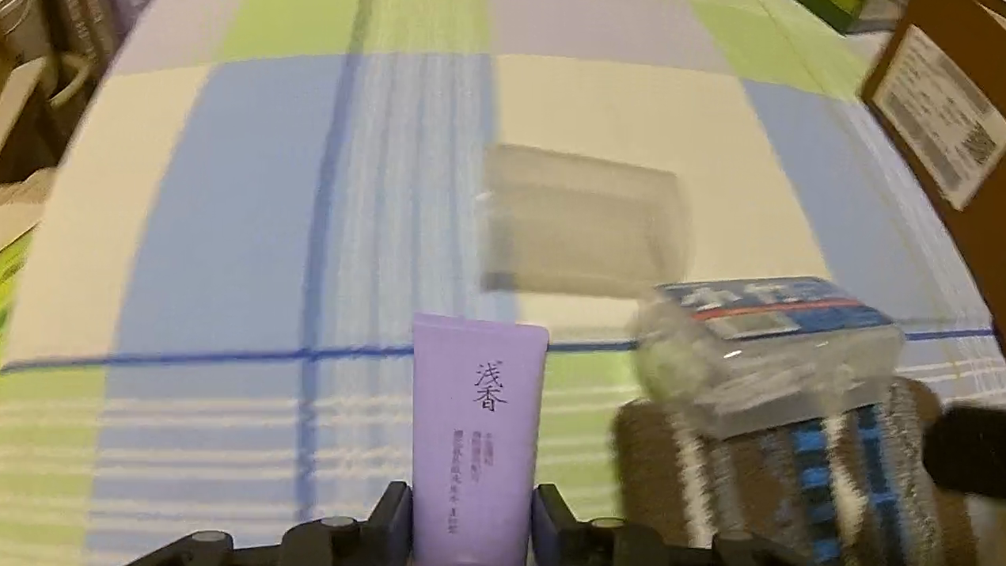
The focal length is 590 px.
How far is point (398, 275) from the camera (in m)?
0.208
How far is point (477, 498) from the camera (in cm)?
13.5
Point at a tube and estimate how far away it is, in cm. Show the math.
Position in the image: (479, 374)
Endpoints: (412, 485), (531, 490)
Apparent size = √((531 − 412)² + (490 − 485)²) = 119 px
Actual size ≈ 2.8 cm
Distance = focal length × actual size ÷ apparent size = 590 × 2.8 ÷ 119 = 13.9 cm
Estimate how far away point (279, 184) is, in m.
0.224
